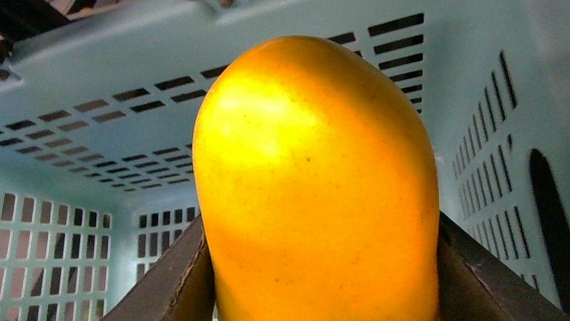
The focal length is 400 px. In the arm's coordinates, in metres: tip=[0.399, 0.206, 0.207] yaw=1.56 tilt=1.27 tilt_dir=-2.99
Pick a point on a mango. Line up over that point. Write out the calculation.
Mango: at (316, 221)
Where the gripper would land: (322, 223)
Gap right in the image: about 0.009 m
Gap up in the image: about -0.015 m
Image right, in the arm's axes = (cos(yaw), sin(yaw)) = (cos(1.56), sin(1.56)) = (0.011, 1.000)
Image up, in the arm's axes = (-sin(yaw), cos(yaw)) = (-1.000, 0.011)
Move = gap right * image right + gap up * image up = 0.009 * (0.011, 1.000) + (-0.015) * (-1.000, 0.011) = (0.015, 0.009) m
Goal = tip + move = (0.399, 0.206) + (0.015, 0.009) = (0.414, 0.215) m
Length of the move = sqrt(0.015^2 + 0.009^2) = 0.017 m
Lined up already (within 0.02 m)? 0.017 < 0.02, so yes
